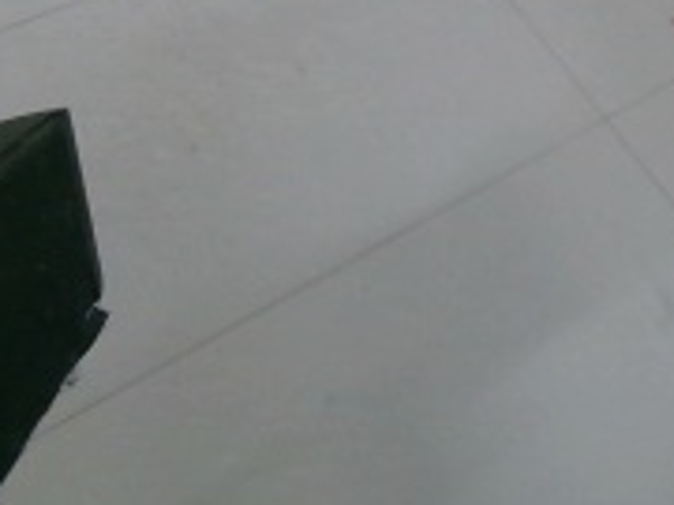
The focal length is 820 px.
Which of these two is further from the camera: the spot at (653, 43), the spot at (544, 387)?
Answer: Looks like the spot at (653, 43).
What is the distance between the camera and the spot at (237, 274)? Roughly is fine.
Answer: Somewhere near 180 millimetres.
Distance of the spot at (529, 286) from the lens? Roughly is fine.
Answer: 183 millimetres.
